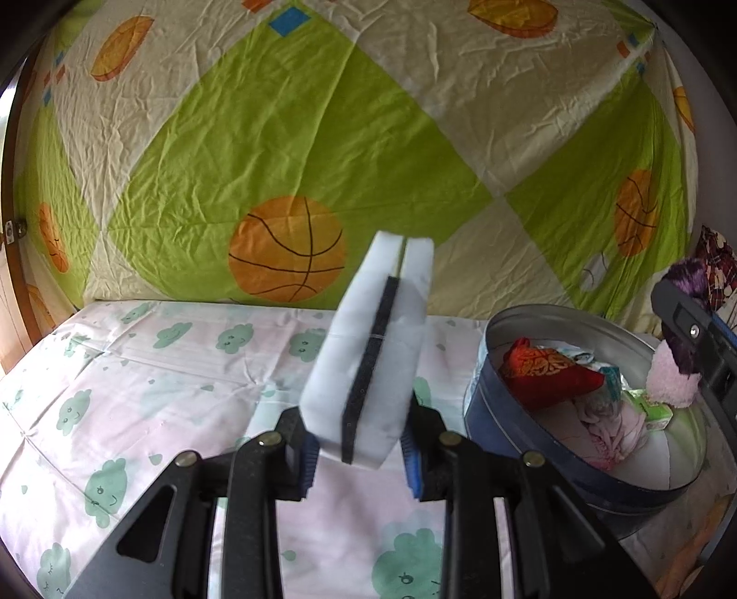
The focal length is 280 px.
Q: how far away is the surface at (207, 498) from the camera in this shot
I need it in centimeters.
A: 6.1 centimeters.
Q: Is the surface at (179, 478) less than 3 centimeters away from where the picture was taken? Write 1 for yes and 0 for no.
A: 0
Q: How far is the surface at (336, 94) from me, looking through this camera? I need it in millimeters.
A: 225 millimeters.
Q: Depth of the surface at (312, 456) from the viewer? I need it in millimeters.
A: 82 millimeters.
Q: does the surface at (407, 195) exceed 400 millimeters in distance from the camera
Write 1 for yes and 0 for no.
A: 0
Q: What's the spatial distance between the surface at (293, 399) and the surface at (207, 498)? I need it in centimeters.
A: 17.3 centimeters.
